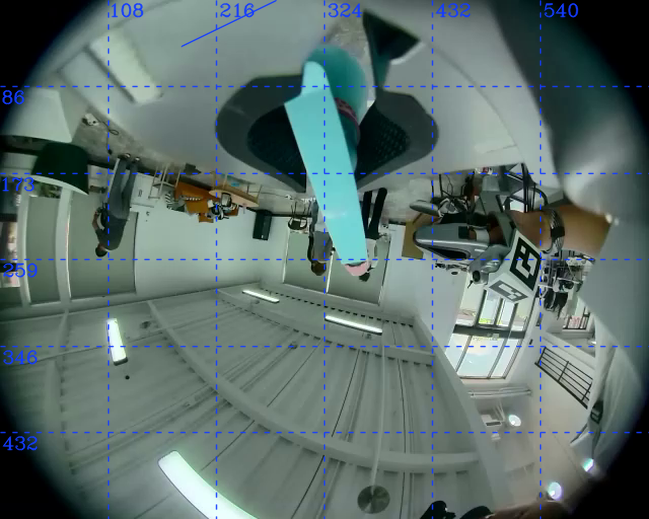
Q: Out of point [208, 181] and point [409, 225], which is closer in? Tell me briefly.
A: I'd say point [208, 181].
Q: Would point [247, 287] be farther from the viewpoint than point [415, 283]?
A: Yes.
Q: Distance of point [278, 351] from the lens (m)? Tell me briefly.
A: The camera is 2.26 metres from point [278, 351].
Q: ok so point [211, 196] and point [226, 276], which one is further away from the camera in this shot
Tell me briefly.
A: Probably point [226, 276].
